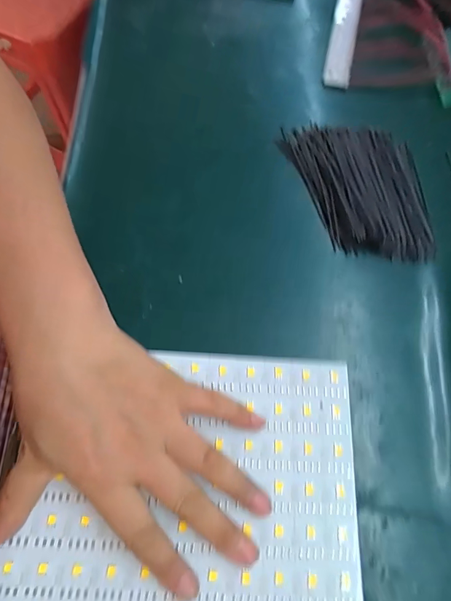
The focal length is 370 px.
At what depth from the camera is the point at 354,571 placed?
0.221 meters

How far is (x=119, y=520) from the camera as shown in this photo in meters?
0.202

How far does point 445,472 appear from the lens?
0.794ft

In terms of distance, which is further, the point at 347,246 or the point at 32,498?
the point at 347,246

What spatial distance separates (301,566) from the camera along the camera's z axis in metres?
0.221

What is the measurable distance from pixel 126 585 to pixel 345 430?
16.0cm

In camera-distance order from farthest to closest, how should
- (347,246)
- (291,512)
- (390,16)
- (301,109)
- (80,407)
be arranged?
(390,16) → (301,109) → (347,246) → (291,512) → (80,407)

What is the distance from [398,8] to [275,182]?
9.74 inches

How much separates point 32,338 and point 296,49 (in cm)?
37.8

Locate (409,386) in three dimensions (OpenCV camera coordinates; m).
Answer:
(0.128, 0.060, 0.261)

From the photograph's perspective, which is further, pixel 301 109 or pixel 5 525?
pixel 301 109

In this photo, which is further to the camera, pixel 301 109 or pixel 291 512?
pixel 301 109

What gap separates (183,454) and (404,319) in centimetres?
18.6

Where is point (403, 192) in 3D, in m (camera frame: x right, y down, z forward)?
(0.146, -0.088, 0.306)

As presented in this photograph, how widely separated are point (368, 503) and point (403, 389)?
78mm

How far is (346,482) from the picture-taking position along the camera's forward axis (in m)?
0.238

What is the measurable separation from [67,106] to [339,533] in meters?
0.845

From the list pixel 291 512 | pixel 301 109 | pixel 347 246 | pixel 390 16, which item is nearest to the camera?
pixel 291 512

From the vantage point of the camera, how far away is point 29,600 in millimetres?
209

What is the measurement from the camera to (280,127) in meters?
0.347

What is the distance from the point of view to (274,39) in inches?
15.32

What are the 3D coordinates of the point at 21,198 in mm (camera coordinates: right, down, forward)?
(-124, -62, 228)

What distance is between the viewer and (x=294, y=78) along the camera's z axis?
14.33 inches
